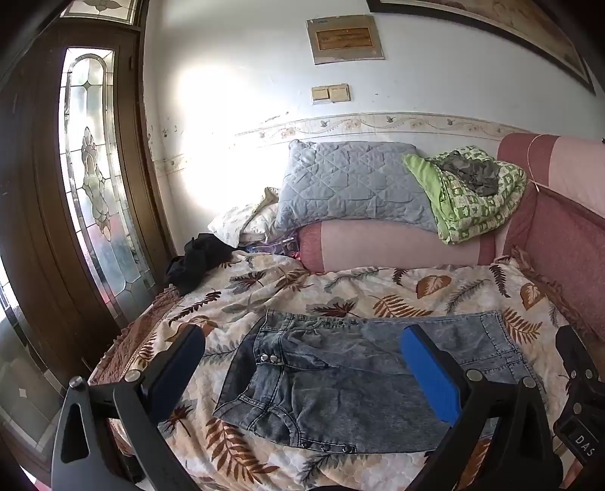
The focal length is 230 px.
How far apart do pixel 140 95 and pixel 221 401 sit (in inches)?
60.92

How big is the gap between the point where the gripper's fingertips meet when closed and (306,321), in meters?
0.47

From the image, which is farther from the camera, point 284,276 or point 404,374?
point 284,276

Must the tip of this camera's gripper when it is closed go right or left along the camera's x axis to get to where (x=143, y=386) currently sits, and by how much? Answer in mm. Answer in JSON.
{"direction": "left", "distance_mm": 56}

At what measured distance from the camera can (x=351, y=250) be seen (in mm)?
825

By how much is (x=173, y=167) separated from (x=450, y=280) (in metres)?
1.49

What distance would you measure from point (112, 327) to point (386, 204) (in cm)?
131.9

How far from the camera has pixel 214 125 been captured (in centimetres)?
101.1

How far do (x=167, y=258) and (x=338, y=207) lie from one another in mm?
1075

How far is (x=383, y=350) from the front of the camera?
1.451 ft

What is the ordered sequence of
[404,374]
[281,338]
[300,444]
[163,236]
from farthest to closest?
1. [163,236]
2. [281,338]
3. [404,374]
4. [300,444]

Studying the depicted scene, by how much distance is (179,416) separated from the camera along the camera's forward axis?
333 millimetres

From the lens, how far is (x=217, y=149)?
3.495 feet

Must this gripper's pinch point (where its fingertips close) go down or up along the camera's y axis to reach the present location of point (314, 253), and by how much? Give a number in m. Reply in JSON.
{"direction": "up", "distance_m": 0.056}

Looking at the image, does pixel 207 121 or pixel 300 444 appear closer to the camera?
pixel 300 444

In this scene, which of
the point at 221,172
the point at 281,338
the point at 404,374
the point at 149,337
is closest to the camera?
the point at 404,374

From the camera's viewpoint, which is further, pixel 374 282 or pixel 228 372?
pixel 374 282

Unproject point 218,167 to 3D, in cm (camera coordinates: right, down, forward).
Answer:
(-44.1, -48.7, 110.6)

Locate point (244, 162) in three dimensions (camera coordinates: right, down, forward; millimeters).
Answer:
(-284, -487, 1067)

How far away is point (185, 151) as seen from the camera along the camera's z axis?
1.10 m

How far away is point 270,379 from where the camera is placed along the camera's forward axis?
1.350 feet

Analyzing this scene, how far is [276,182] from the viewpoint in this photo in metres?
1.07

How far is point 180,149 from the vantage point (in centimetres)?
110.2

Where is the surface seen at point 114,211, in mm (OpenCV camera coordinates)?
(-941, -244, 869)

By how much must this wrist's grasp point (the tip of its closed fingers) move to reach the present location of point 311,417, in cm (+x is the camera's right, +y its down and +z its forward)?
(1.6, 22.5, 18.9)

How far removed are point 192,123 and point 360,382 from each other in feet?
4.52

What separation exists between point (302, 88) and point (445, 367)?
1.15m
